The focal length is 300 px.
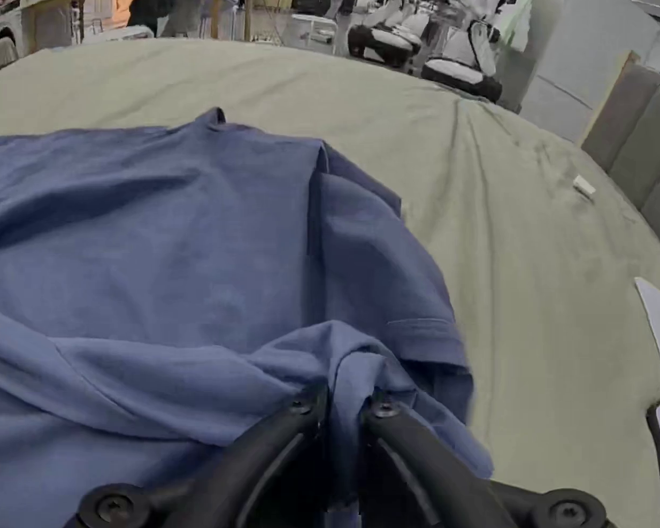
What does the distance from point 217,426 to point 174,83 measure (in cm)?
45.6

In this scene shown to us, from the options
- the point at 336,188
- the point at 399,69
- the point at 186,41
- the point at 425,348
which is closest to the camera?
the point at 425,348

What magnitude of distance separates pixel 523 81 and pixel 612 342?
300.1 centimetres

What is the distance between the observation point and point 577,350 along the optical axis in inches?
7.00

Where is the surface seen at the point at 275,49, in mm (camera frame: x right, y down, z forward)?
(-134, -494, 586)

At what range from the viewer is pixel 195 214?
0.182 meters

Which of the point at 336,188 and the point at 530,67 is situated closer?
the point at 336,188

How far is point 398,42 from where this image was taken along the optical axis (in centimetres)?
255.1

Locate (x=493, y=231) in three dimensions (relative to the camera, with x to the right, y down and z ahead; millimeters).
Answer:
(150, -30, 253)

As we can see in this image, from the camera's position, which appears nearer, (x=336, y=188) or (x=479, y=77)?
(x=336, y=188)

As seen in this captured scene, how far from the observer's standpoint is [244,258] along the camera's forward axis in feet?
0.533

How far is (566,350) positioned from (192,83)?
53.4 centimetres

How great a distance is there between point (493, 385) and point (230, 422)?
0.466 ft

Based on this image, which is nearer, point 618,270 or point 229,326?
point 229,326

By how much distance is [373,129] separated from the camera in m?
0.346

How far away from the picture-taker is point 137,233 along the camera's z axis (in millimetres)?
168

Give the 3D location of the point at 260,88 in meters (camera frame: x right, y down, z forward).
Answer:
(-0.102, -0.249, 0.381)

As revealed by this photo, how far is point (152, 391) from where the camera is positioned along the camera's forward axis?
10.2 centimetres

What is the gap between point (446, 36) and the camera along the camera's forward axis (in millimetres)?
2438

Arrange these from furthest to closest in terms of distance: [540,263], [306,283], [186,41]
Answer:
[186,41] > [540,263] > [306,283]

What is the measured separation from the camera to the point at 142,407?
0.323ft

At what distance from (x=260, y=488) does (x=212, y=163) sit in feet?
0.698

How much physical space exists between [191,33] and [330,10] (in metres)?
5.746
